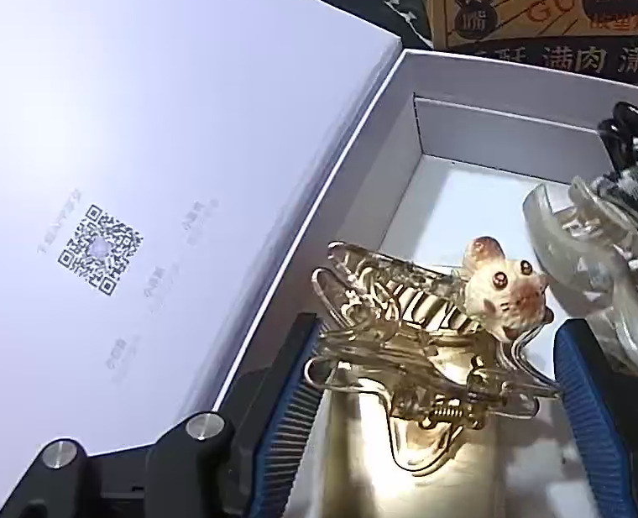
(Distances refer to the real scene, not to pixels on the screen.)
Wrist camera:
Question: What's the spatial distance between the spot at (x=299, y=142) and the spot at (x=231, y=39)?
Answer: approx. 4.4 cm

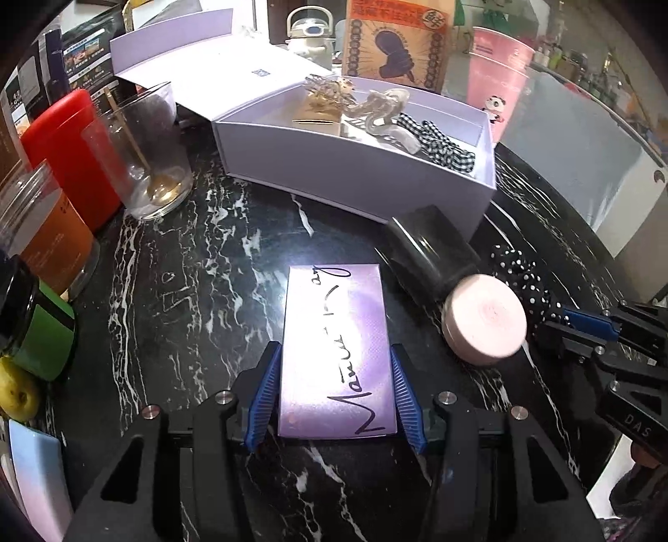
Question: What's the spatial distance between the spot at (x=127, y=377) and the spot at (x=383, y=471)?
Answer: approx. 15.2 cm

